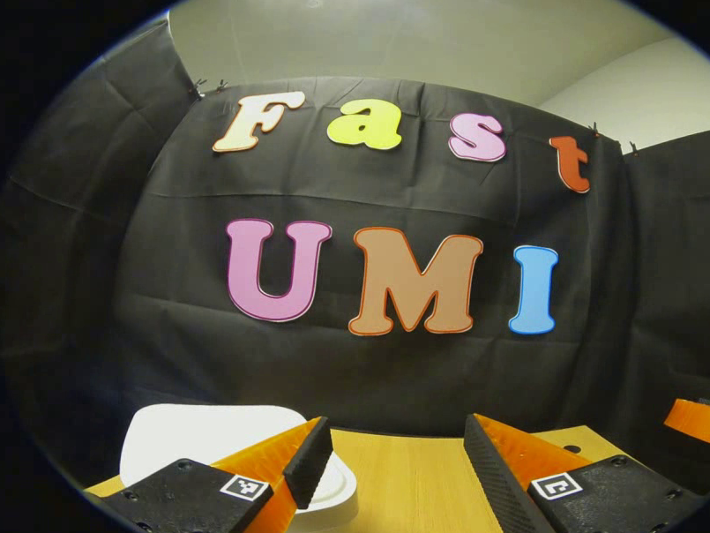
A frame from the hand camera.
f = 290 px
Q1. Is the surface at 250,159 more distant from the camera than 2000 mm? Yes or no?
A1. no

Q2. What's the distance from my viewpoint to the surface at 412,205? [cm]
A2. 69.5 cm

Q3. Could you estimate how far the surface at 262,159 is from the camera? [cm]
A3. 73.7 cm

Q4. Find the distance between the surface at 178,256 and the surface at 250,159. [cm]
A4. 37.8 cm

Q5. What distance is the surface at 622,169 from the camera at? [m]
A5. 0.636 m

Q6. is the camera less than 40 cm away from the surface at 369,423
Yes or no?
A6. no

